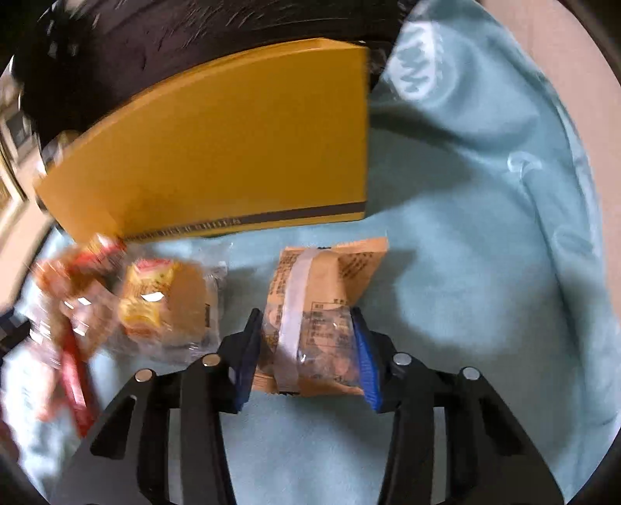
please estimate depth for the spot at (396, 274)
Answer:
0.138 m
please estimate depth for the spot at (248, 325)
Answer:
0.097 m
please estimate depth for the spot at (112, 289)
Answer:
0.141 m
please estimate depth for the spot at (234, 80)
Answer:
0.087 m
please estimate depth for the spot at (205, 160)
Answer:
0.125 m
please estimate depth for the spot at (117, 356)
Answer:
0.124 m
